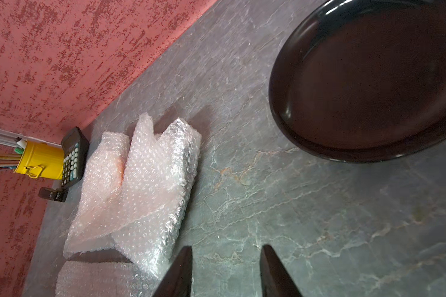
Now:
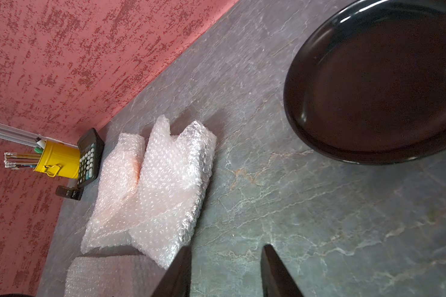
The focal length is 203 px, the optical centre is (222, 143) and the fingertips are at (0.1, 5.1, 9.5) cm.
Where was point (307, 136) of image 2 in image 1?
[292, 133]
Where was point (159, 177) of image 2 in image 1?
[142, 177]
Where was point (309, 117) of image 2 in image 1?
[294, 114]
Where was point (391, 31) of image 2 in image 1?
[377, 23]
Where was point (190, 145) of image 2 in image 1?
[173, 144]
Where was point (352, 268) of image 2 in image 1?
[338, 270]
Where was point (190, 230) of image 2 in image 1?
[174, 232]
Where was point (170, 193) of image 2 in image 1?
[153, 194]
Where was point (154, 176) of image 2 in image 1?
[138, 177]
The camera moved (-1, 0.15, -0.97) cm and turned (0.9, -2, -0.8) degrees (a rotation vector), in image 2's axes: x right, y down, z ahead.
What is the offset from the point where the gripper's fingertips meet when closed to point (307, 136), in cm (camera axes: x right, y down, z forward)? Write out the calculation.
Same point in image 1: (292, 133)
Lens distortion: small
Corrected for the turn = (292, 133) rotated by (-0.9, 2, 0.8) degrees = (300, 137)
Parallax in x = 300 - 307 = -7 px, too small to triangulate
Depth: about 18.4 cm
Right of the camera = (x - centre x) * depth / focal length = (307 - 222) * 18.4 / 203 = 7.7 cm
Down from the camera = (y - centre y) * depth / focal length = (136 - 143) * 18.4 / 203 = -0.6 cm
From the fingertips = (right, down, depth) - fingertips = (7.7, -0.6, 18.4) - (0.1, 5.1, 9.5) = (7.6, -5.7, 8.9) cm
If I closed now, would that point be between the fingertips? no
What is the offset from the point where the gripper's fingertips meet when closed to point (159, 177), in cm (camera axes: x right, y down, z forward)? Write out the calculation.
Same point in image 1: (142, 177)
Lens distortion: small, but non-square pixels can throw off triangulation
Depth: about 30.0 cm
Right of the camera: about -9.4 cm
Down from the camera: about 4.7 cm
From the fingertips = (right, down, depth) - fingertips = (-9.4, 4.7, 30.0) - (0.1, 5.1, 9.5) = (-9.5, -0.4, 20.5) cm
If I closed now, would that point be between the fingertips? no
